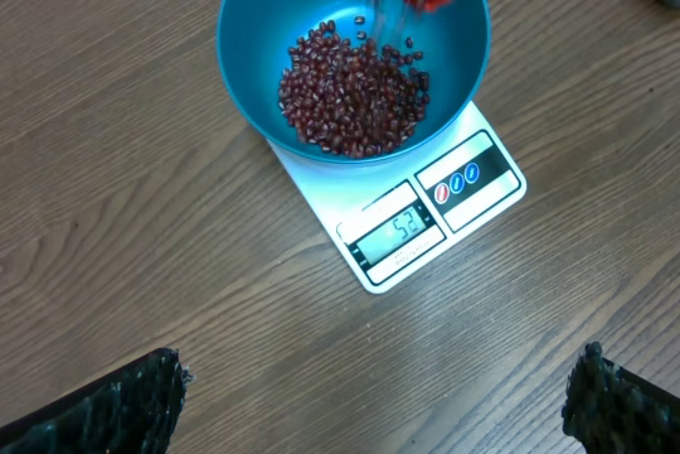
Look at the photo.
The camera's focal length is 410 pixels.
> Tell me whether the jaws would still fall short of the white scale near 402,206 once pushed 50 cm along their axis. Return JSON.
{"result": false}
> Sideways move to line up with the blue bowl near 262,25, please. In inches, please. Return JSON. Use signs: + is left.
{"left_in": 3.3}
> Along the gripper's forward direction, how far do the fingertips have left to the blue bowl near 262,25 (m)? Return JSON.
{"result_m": 0.248}
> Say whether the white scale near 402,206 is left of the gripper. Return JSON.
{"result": false}
